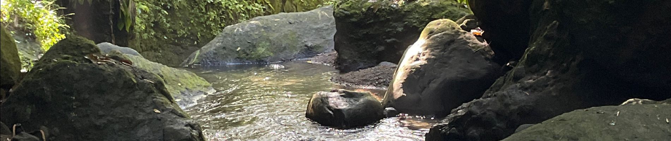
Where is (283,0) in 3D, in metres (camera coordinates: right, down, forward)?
(-1.42, -1.92, 14.77)

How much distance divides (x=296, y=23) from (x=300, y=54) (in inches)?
38.9

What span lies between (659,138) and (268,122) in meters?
3.31

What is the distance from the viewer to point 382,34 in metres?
8.66

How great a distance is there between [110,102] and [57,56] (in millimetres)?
501

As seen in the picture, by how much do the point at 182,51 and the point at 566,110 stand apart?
10182 mm

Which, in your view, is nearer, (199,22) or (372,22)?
(372,22)

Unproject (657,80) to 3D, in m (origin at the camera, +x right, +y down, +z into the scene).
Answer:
(1.98, 0.06, 3.33)

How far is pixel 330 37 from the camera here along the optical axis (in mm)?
12125

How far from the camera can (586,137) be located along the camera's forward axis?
94.6 inches

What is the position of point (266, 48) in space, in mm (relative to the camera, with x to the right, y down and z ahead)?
(-1466, -474, 11414)

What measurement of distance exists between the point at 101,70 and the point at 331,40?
924 centimetres

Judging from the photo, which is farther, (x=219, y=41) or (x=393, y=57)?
(x=219, y=41)

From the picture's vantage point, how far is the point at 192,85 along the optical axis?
6969 millimetres

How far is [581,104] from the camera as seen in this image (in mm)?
3547

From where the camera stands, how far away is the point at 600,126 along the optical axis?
2.47 meters

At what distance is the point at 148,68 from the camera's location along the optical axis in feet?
22.4

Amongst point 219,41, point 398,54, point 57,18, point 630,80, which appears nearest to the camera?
point 630,80

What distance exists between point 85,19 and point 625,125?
7.24m

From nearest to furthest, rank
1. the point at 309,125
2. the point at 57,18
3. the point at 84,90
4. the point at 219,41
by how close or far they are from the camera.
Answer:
the point at 84,90
the point at 309,125
the point at 57,18
the point at 219,41

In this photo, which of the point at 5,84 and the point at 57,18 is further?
the point at 57,18

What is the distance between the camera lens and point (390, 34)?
854cm

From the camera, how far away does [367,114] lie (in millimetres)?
4848
